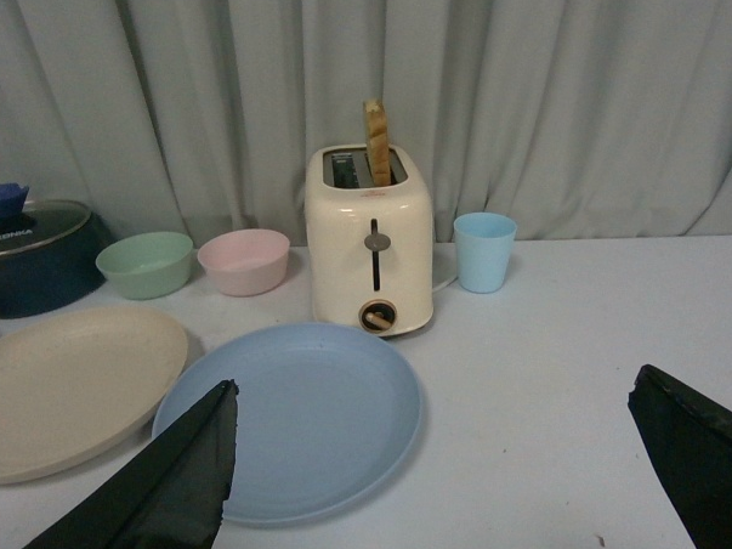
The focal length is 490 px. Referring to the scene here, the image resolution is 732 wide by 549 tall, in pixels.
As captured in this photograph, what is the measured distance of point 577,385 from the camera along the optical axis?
467 millimetres

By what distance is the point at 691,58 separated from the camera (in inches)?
22.28

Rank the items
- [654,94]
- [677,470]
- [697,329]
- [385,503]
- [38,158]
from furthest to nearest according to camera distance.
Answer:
[38,158], [654,94], [697,329], [385,503], [677,470]

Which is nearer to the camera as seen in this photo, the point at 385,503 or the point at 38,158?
the point at 385,503

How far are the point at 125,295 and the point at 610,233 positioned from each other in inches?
27.02

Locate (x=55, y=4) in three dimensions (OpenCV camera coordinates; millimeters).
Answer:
(-339, -295, 531)

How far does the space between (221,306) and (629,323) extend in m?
0.486

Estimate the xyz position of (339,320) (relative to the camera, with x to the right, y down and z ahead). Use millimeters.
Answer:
(-28, 48, 509)

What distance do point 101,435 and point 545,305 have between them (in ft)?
1.600

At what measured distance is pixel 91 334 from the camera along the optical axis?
547 millimetres

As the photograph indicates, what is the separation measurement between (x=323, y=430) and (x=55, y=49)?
1.720ft

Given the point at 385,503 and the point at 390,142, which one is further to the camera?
the point at 390,142

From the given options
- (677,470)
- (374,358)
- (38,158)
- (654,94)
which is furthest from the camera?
(38,158)

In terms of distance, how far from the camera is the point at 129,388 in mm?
474

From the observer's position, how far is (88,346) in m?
0.532

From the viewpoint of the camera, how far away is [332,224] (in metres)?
0.461

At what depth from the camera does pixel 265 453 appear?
405mm

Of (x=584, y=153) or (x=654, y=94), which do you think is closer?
(x=654, y=94)

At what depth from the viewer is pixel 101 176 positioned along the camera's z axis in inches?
25.58

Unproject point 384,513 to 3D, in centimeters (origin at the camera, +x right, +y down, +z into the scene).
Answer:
(1.4, 17.8, 35.8)

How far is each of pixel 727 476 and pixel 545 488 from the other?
0.338 m

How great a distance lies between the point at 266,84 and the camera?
1.864ft

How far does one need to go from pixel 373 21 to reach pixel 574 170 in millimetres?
335
